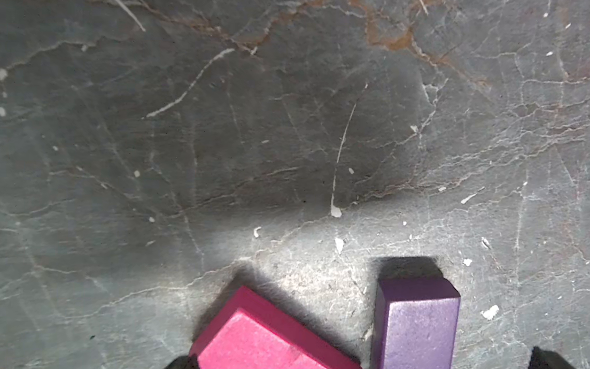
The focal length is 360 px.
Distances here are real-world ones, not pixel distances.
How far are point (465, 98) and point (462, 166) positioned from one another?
0.077 feet

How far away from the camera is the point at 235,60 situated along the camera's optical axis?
116 millimetres

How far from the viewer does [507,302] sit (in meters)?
0.143

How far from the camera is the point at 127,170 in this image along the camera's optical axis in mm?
123

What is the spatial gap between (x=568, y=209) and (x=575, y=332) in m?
0.060

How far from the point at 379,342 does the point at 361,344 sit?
0.013 meters

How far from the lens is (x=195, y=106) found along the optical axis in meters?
0.119

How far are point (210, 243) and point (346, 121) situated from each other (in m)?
0.060

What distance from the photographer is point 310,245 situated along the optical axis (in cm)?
13.2

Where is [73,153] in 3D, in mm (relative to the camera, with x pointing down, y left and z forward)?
(-9, 64, 121)

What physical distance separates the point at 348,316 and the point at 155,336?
0.224 ft

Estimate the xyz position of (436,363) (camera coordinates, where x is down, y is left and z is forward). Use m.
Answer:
(0.064, -0.055, 0.131)

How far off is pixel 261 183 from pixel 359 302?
0.058m

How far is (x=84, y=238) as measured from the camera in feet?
0.420

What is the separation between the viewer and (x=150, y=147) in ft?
0.400

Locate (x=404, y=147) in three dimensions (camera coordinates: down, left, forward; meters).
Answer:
(-0.013, -0.040, 0.124)

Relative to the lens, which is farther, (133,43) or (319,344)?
(319,344)

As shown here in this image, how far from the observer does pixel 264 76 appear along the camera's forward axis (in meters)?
0.117

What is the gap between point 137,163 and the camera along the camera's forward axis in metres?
0.123
